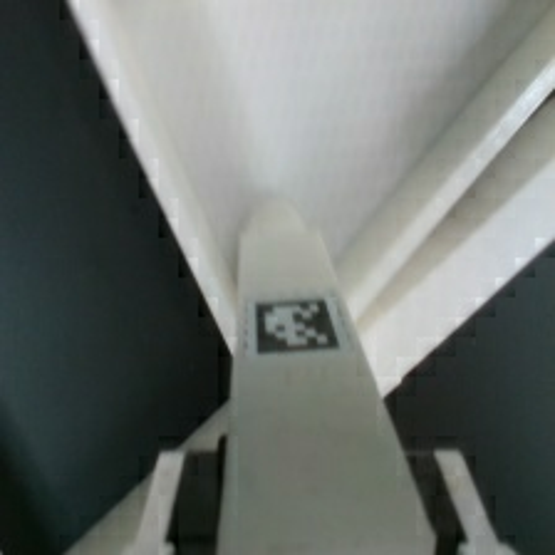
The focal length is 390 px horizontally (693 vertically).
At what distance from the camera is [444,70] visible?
17.7 cm

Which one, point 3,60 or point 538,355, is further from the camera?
point 538,355

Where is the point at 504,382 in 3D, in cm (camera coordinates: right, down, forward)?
(12.2, 3.4, 21.5)

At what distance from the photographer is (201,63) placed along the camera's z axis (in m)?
0.164

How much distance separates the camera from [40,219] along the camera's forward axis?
0.170 m

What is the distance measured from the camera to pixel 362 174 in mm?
182

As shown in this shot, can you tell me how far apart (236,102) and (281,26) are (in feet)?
0.086

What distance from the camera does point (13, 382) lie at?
0.598 ft

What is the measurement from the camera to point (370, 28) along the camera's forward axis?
0.557 ft

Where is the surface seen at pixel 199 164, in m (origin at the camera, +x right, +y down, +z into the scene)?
(-0.036, -0.027, 0.172)

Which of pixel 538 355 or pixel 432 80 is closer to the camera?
pixel 432 80

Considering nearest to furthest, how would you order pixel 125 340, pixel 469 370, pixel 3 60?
pixel 3 60 → pixel 125 340 → pixel 469 370

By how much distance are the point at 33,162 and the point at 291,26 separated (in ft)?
0.371

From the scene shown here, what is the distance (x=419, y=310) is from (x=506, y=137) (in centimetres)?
5.2

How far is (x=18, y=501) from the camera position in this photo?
194 millimetres

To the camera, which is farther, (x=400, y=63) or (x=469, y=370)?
(x=469, y=370)

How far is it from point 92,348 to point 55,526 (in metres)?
0.061

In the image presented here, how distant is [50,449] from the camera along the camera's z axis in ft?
0.626

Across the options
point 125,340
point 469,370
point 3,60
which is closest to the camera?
point 3,60

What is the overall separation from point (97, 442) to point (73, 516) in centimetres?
2.8

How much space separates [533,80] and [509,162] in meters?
0.036

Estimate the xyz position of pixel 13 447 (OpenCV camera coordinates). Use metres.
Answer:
(-0.129, 0.047, 0.188)

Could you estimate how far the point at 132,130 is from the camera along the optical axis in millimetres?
140
